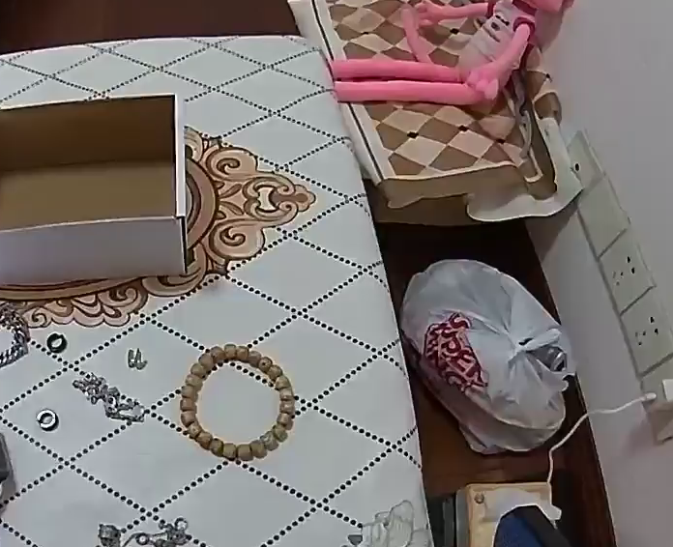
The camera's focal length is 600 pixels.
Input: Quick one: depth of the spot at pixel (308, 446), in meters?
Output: 0.379
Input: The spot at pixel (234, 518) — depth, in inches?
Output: 13.6
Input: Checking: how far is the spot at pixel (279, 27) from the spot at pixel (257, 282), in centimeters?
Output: 109.1
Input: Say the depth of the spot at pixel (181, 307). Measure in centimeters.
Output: 41.5
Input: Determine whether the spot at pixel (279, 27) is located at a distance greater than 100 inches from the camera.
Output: no
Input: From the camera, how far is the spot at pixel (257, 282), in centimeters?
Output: 43.7
